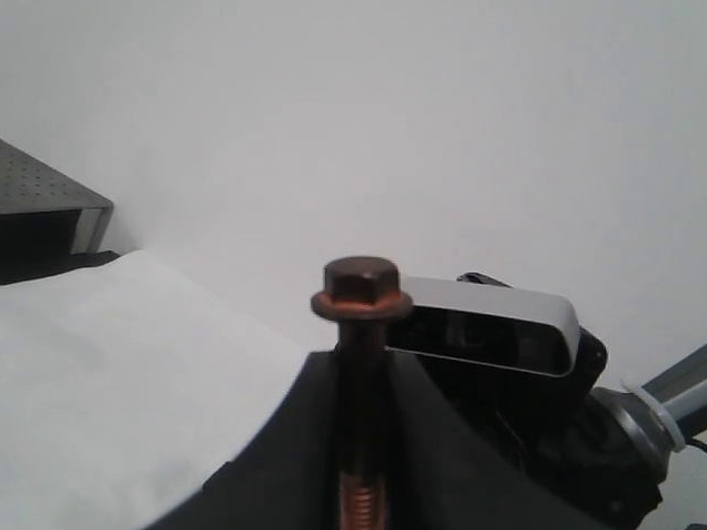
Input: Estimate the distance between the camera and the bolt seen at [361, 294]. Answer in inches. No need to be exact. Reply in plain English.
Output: By my estimate, the bolt seen at [361, 294] is 4 inches from the camera.
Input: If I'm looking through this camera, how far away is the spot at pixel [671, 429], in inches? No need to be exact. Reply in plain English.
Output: The distance from the camera to the spot at pixel [671, 429] is 14 inches.
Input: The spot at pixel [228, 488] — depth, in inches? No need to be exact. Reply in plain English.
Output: The estimated depth of the spot at pixel [228, 488] from the camera is 3 inches.
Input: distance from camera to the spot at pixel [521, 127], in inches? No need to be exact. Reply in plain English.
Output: Relative to the camera, the spot at pixel [521, 127] sits at a depth of 27 inches.
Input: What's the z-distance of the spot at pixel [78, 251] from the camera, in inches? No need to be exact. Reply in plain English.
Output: The distance between the lens and the spot at pixel [78, 251] is 32 inches.
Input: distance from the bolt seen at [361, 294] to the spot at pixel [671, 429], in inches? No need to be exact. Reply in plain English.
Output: distance from the bolt seen at [361, 294] to the spot at pixel [671, 429] is roughly 14 inches
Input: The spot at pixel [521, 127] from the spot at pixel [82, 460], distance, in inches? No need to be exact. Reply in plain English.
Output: The Euclidean distance from the spot at pixel [521, 127] to the spot at pixel [82, 460] measures 23 inches.
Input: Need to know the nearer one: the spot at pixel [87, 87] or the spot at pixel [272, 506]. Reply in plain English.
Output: Between the spot at pixel [87, 87] and the spot at pixel [272, 506], the one more in the foreground is the spot at pixel [272, 506].
